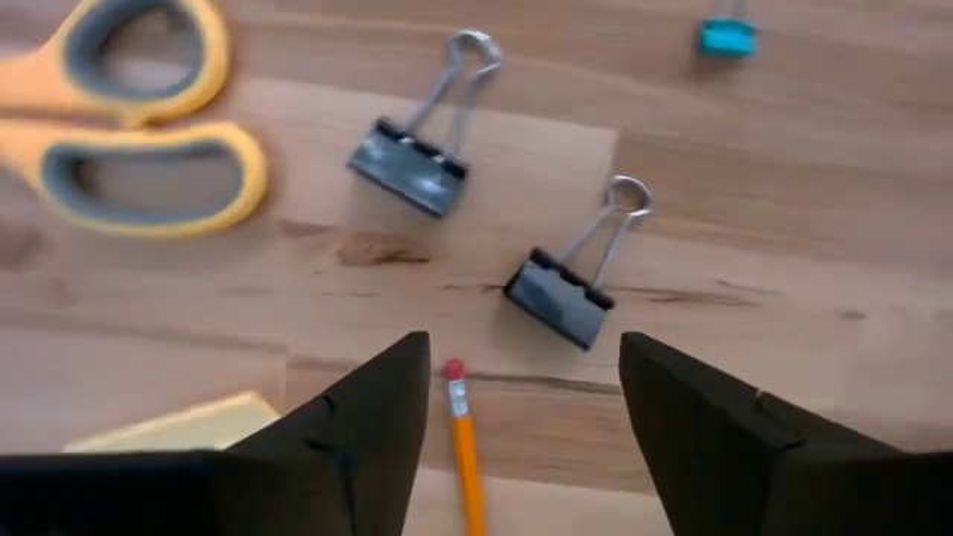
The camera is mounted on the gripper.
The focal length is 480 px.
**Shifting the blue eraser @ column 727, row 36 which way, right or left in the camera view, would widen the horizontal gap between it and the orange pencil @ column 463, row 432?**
right

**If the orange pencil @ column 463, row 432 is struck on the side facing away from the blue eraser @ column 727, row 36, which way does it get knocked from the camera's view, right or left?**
right

